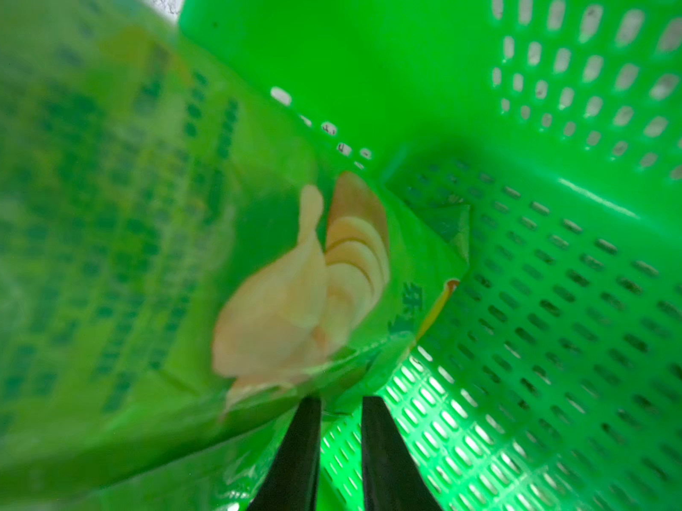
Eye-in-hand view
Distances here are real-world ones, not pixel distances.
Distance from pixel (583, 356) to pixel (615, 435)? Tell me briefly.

I get 2.5 cm.

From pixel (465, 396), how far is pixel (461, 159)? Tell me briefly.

Estimated: 9.6 cm.

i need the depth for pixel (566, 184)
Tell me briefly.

Looks like 10.8 cm.

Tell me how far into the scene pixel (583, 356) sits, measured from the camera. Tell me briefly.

It's 10.4 cm away.

